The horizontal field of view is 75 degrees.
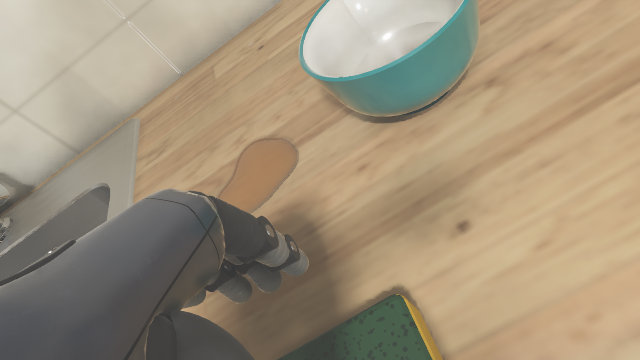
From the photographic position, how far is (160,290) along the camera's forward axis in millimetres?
95

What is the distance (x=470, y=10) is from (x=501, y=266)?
0.15 meters

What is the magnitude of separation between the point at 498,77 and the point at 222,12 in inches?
15.41

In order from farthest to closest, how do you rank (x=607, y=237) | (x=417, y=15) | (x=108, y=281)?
(x=417, y=15) → (x=607, y=237) → (x=108, y=281)

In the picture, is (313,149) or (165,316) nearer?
(165,316)

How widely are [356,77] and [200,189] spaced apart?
0.22 metres

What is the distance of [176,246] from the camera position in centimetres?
10.8

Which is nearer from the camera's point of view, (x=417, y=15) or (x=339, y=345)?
(x=339, y=345)

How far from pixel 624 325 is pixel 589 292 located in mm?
18

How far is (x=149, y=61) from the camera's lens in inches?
22.41

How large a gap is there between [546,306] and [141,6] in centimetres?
53.8

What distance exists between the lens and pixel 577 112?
0.814 feet

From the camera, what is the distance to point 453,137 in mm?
285

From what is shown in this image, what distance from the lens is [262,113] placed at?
1.406ft

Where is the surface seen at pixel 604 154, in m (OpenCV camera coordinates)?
(0.154, -0.014, 0.226)

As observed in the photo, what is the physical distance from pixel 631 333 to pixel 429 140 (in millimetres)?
159

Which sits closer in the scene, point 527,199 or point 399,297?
point 399,297

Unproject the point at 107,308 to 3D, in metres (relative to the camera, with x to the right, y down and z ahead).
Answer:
(-0.040, 0.024, 0.080)

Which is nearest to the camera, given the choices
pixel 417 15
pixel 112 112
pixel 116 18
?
pixel 417 15

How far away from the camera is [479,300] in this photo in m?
0.22

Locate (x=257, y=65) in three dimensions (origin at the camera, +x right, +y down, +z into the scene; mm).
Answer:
(-74, -135, 493)

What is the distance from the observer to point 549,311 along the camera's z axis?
19.8 cm

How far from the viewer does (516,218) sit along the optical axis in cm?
23.2
